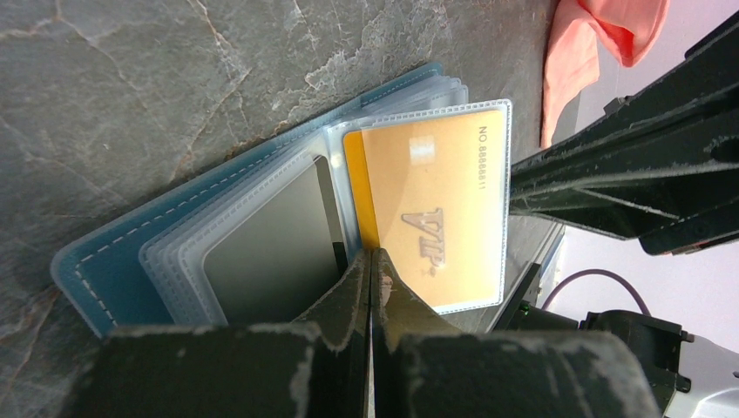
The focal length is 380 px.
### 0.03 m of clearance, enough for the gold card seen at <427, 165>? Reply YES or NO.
NO

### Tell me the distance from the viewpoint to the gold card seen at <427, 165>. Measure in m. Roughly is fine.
0.13

